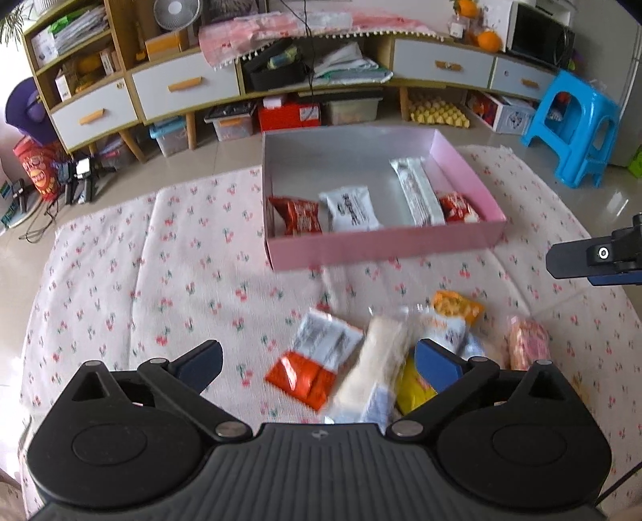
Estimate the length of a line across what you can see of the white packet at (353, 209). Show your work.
Physical span ≈ 4.8 cm
Edges: (328, 216), (372, 205)
Span in the image = √((372 - 328)² + (216 - 205)²) = 45 px
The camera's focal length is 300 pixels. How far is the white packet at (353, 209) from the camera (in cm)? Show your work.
Depth = focal length × physical span / span in the image = 300 × 4.8 / 45 = 32.0 cm
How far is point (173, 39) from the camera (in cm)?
64.9
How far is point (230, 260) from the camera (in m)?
0.291
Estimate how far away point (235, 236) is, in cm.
31.1
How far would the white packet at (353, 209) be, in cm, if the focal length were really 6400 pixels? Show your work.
Depth = focal length × physical span / span in the image = 6400 × 4.8 / 45 = 682.7 cm
